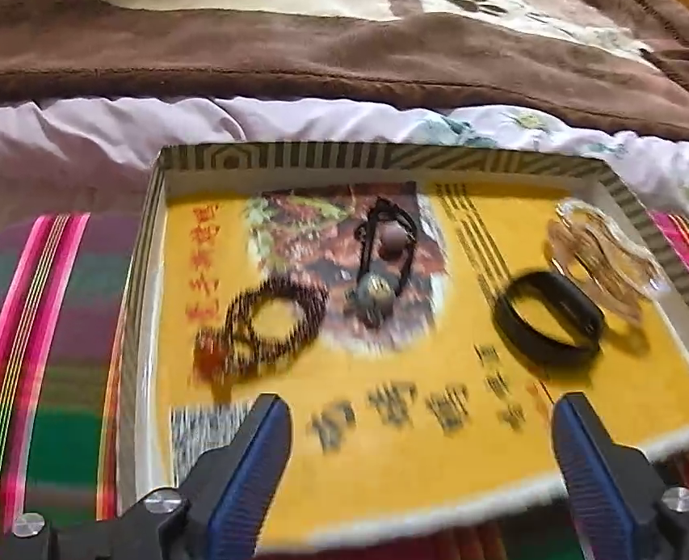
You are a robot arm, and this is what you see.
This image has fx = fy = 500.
How far does the surface at (569, 249) lie from the point of view of this shot? 280 mm
Which of the surface at (665, 23) and the surface at (329, 26) is the camera farther from? the surface at (665, 23)
What's the distance to the surface at (628, 52) from the camera position? 918 mm
Which is closest to the camera between the surface at (225, 536) and the surface at (165, 284)? the surface at (225, 536)
What distance is the surface at (363, 58) from the camera at? 584 mm
Measure how far the surface at (225, 536) and the surface at (665, 23) are from each other. 1524 mm
Distance from the surface at (363, 58) to the surface at (628, 52)? 745 mm
